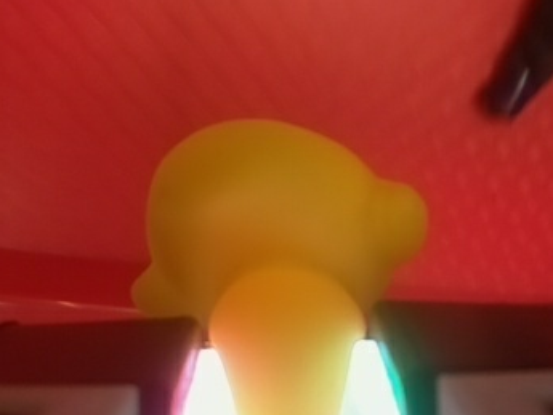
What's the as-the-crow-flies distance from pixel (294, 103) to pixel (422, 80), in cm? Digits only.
3.9

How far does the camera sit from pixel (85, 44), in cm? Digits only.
14.4

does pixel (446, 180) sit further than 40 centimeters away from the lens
Nope

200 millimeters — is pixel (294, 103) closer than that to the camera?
Yep

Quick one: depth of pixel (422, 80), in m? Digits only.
0.157

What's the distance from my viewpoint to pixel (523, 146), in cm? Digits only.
17.0

